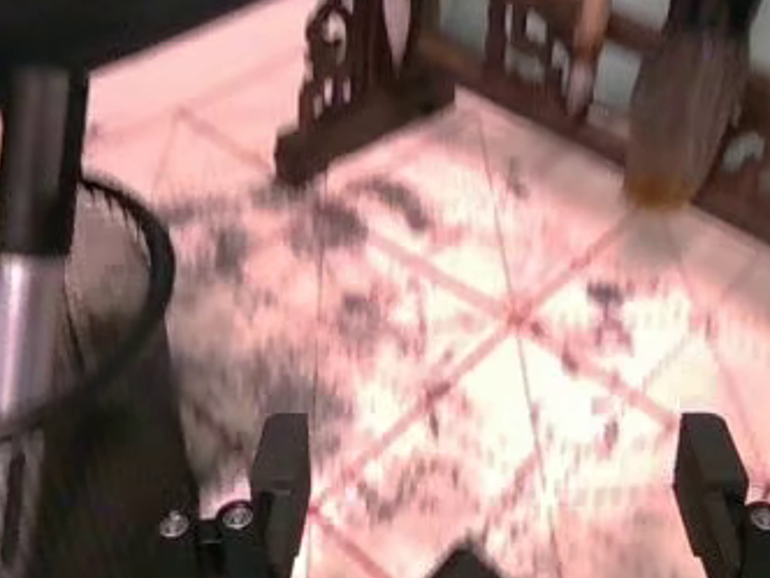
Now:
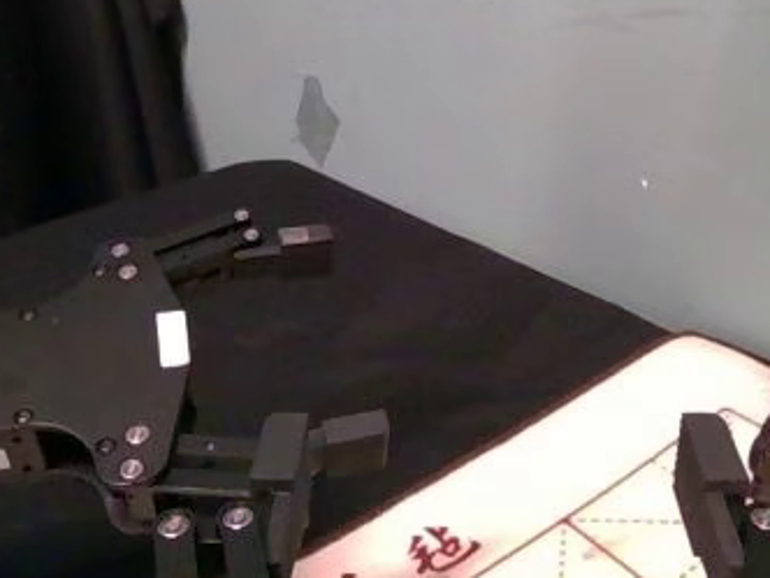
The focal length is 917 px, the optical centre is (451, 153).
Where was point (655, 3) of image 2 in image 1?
out of view
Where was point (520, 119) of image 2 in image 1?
out of view
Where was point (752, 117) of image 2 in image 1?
out of view
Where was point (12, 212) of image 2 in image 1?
out of view
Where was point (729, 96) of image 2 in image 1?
out of view
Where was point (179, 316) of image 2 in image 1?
out of view
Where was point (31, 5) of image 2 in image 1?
out of view
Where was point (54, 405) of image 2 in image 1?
out of view
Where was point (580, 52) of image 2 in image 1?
out of view
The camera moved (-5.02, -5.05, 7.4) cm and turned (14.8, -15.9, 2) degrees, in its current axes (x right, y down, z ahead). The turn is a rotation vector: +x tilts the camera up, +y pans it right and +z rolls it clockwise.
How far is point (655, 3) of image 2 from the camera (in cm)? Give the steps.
Same point in image 1: out of view, so can't triangulate
Estimated depth ≈ 45.1 cm
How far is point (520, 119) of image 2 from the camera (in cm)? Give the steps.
Same point in image 1: out of view, so can't triangulate
Estimated depth ≈ 55.3 cm
